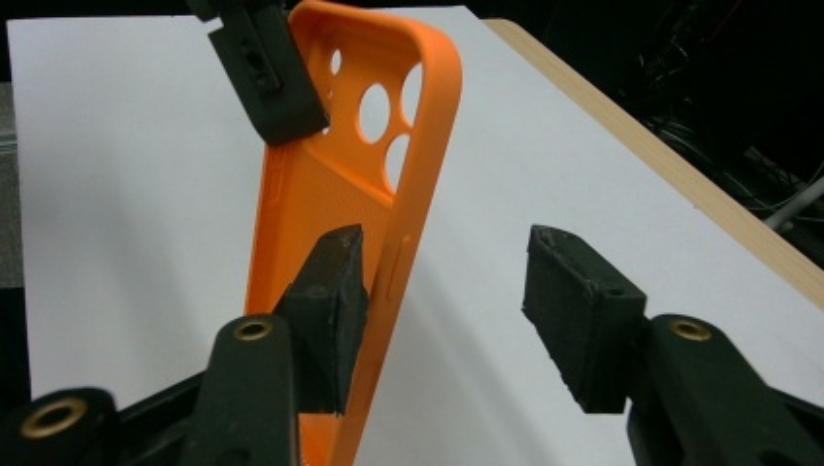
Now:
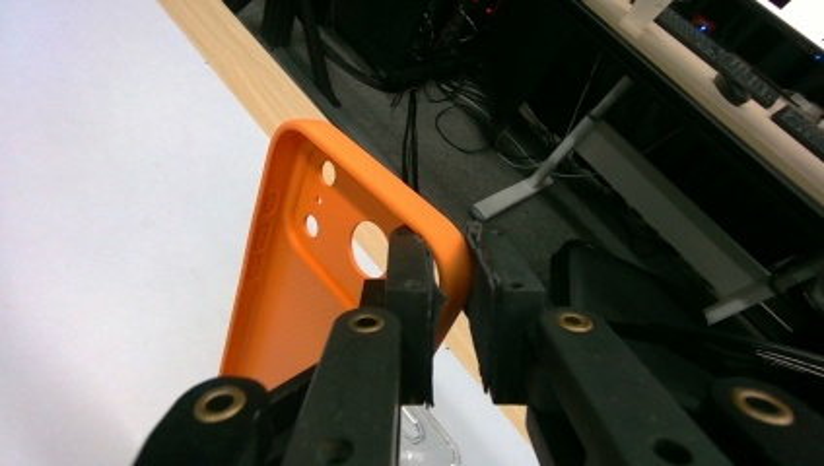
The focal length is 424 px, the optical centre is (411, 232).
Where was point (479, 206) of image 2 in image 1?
hidden
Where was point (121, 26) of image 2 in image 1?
[488, 59]
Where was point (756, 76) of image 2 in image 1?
out of view
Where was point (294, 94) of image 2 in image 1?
[625, 116]
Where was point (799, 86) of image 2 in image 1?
out of view
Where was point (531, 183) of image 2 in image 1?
[769, 226]
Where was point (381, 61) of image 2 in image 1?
hidden
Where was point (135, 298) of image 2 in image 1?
hidden
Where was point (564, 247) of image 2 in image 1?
out of view
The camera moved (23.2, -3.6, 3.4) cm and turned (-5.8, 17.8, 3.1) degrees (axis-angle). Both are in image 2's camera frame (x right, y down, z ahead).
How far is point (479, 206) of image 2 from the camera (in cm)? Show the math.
Match in image 1: hidden, so can't triangulate
Depth by eye ≈ 149.8 cm
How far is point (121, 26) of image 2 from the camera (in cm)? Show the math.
Match in image 1: (488, 59)
Lens distortion: small
Corrected for the turn = (488, 59) rotated by (5.8, -17.8, -3.1) degrees = (344, 7)
Shift in x = 344 − 121 = 223 px
Pixels from centre = 344 − 411 = -67 px
Depth = (focal length × move right − pixels from centre × move ahead) / shift = (424 × 23.2 − (-67) × 3.4) / 223 = (9836.8 − (-227.8)) / 223 = 10064.6 / 223 = 45.1 cm
